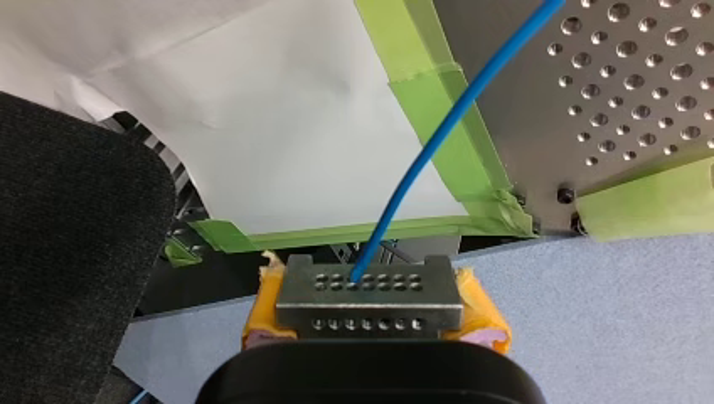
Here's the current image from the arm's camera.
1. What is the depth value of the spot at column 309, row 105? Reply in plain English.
The spot at column 309, row 105 has a depth from the camera of 336 millimetres.
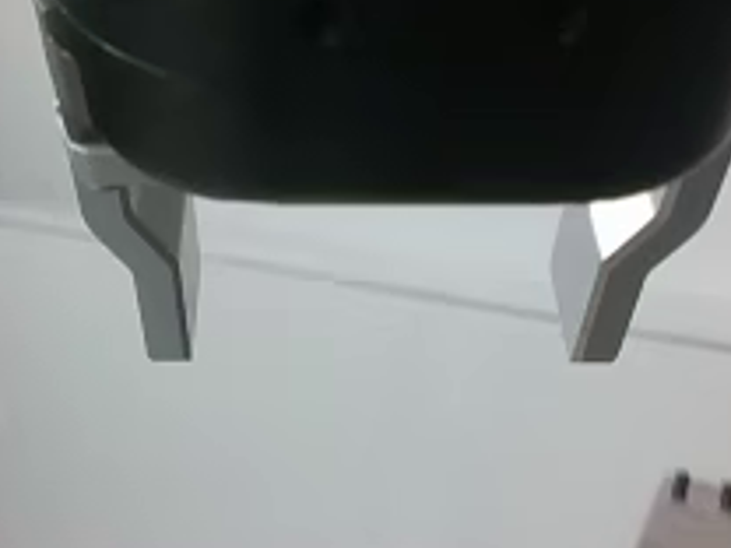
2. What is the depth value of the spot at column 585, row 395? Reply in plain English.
The spot at column 585, row 395 has a depth from the camera of 1223 millimetres.
